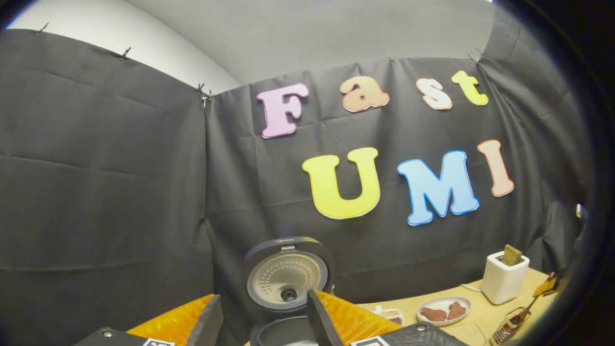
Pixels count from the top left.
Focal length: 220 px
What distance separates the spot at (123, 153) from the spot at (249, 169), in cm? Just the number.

65.7

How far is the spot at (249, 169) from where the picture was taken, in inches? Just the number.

44.9

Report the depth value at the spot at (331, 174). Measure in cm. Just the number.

102.6

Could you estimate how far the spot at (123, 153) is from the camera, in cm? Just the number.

70.2

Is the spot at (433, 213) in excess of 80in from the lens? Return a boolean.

False

